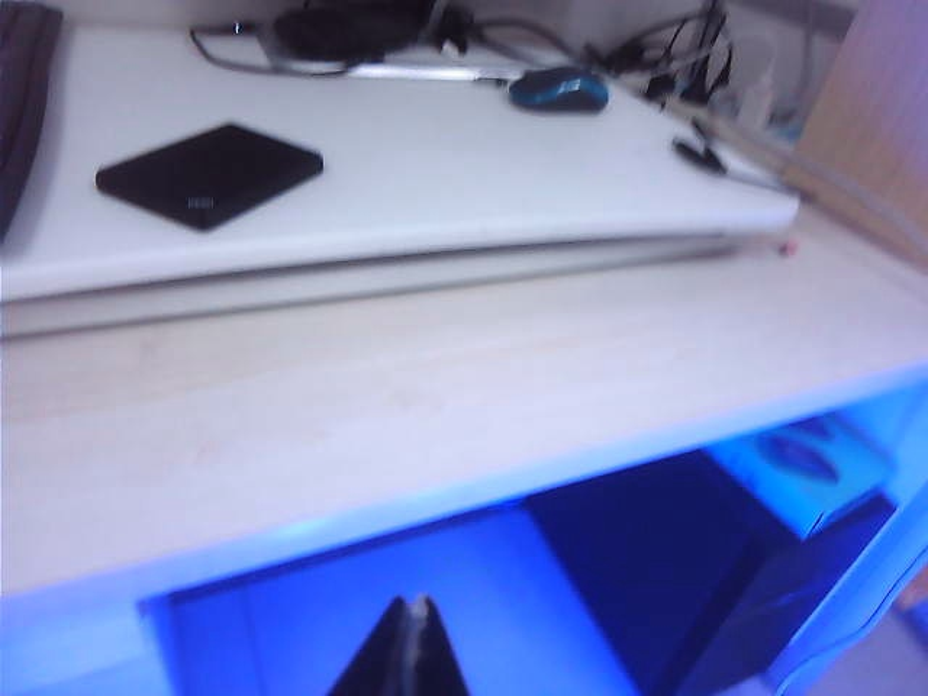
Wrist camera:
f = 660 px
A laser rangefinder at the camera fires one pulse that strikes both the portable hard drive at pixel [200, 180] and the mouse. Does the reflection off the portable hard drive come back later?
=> no
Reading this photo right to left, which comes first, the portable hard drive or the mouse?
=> the mouse
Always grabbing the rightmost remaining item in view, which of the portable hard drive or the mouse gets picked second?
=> the portable hard drive
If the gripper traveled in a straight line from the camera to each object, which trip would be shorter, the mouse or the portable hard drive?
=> the portable hard drive
